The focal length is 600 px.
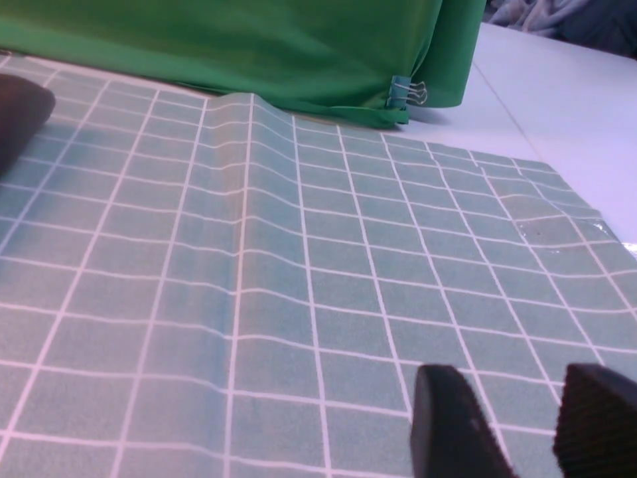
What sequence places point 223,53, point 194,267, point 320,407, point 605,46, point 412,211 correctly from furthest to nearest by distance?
point 605,46 > point 223,53 > point 412,211 > point 194,267 > point 320,407

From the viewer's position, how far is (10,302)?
1.043ft

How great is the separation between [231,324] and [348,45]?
1.364ft

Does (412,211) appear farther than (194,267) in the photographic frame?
Yes

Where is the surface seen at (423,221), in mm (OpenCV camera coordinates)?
(89, -15, 515)

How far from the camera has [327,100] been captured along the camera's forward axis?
67.2cm

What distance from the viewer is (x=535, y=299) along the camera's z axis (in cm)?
45.0

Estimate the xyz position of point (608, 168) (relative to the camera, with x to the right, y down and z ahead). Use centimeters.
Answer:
(34.5, -8.3, 73.6)

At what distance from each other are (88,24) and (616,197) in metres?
0.590

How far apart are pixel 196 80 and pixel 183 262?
1.070 feet

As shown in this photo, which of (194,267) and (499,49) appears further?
(499,49)

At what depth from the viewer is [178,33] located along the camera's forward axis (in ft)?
2.103

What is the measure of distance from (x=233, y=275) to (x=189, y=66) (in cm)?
34.9

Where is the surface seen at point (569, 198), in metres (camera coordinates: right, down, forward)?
(0.254, -0.041, 0.623)

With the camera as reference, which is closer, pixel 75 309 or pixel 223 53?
pixel 75 309

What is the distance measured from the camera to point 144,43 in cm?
64.3

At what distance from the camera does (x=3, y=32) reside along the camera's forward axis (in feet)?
2.004

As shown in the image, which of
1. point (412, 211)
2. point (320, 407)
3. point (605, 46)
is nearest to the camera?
point (320, 407)

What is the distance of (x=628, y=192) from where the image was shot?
0.684 meters

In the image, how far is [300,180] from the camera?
519mm

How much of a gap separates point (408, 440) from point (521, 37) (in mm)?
1219

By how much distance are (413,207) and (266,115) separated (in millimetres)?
179

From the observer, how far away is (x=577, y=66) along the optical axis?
1211mm
